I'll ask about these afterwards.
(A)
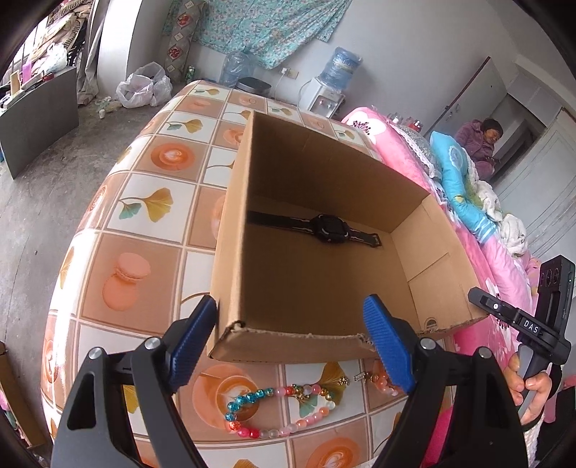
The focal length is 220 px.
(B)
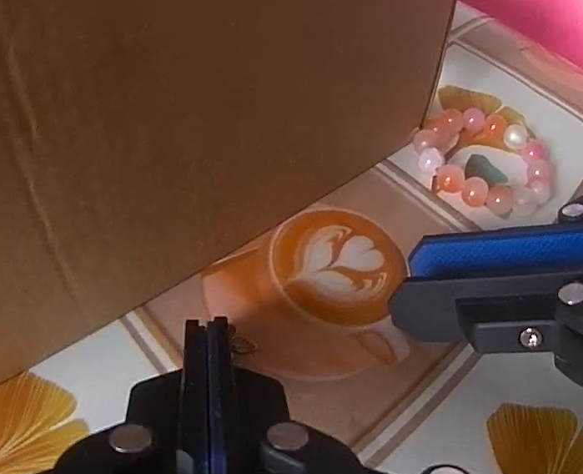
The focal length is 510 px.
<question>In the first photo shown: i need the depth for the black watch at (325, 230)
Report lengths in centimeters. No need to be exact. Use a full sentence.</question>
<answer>Looking through the camera, the black watch at (325, 230) is about 29 centimetres away.</answer>
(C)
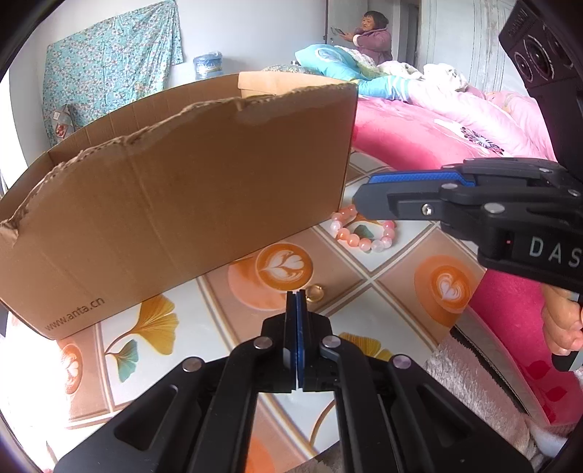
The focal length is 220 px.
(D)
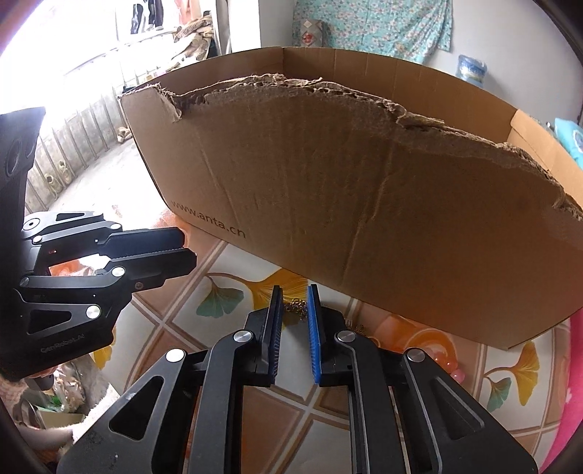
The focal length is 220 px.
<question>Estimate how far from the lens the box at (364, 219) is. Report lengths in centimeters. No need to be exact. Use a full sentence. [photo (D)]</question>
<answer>The box at (364, 219) is at a depth of 8 centimetres.</answer>
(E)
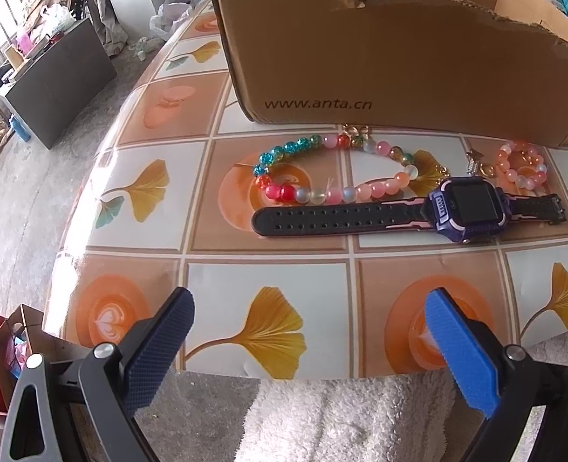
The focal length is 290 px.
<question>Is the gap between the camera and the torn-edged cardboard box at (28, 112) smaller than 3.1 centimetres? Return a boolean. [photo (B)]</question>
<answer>False</answer>
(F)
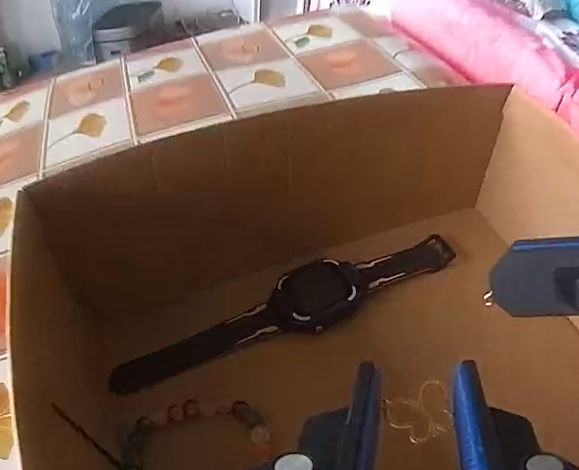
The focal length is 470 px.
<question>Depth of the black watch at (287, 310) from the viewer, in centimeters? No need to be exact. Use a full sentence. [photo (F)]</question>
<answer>The black watch at (287, 310) sits 27 centimetres from the camera.</answer>
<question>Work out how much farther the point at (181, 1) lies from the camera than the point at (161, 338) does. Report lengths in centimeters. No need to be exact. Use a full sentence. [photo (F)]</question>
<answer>The camera's distance to the point at (181, 1) is greater than its distance to the point at (161, 338) by 157 centimetres.</answer>
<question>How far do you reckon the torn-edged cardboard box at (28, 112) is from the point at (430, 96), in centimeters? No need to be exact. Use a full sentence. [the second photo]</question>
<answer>The distance separating the torn-edged cardboard box at (28, 112) and the point at (430, 96) is roughly 14 centimetres.</answer>
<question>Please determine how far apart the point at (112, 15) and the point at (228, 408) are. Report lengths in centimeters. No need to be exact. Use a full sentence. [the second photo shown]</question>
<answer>distance from the point at (112, 15) to the point at (228, 408) is roughly 7 centimetres</answer>
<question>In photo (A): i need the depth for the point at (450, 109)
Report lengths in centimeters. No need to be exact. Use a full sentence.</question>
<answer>Measured from the camera, the point at (450, 109) is 162 centimetres away.</answer>
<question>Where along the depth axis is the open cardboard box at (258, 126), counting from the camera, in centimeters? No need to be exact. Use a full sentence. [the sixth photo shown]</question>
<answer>The depth at the open cardboard box at (258, 126) is 24 centimetres.</answer>
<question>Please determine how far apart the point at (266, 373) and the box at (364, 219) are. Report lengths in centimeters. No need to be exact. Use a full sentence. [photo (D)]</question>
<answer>Measured point to point, the point at (266, 373) and the box at (364, 219) are 7 centimetres apart.</answer>
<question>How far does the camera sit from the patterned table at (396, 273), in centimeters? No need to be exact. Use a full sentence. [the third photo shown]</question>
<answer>The camera is separated from the patterned table at (396, 273) by 15 centimetres.</answer>
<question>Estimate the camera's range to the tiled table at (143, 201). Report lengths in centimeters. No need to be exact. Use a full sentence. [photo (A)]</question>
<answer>The tiled table at (143, 201) lies at roughly 22 centimetres from the camera.</answer>
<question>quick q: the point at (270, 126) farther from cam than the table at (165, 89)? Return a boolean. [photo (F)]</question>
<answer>False</answer>
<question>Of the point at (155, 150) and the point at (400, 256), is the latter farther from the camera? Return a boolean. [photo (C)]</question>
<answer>True</answer>
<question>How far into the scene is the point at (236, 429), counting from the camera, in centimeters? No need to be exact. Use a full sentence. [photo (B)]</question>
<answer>The depth of the point at (236, 429) is 8 centimetres.</answer>
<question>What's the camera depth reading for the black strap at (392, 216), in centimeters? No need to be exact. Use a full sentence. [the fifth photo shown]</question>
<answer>The distance between the lens and the black strap at (392, 216) is 16 centimetres.</answer>
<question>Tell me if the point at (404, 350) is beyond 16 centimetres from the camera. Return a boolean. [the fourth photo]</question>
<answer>False</answer>
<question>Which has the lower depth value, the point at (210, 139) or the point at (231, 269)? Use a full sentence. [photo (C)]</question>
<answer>Of the point at (210, 139) and the point at (231, 269), the shallower in depth is the point at (210, 139).</answer>
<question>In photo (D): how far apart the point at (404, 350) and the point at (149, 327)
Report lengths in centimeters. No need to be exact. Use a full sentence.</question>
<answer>Going straight from the point at (404, 350) to the point at (149, 327) covers 16 centimetres.</answer>
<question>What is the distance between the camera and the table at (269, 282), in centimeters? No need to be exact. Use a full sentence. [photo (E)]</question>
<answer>The depth of the table at (269, 282) is 16 centimetres.</answer>
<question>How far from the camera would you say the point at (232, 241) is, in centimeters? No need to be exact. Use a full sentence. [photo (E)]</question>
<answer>The distance between the camera and the point at (232, 241) comes out to 17 centimetres.</answer>
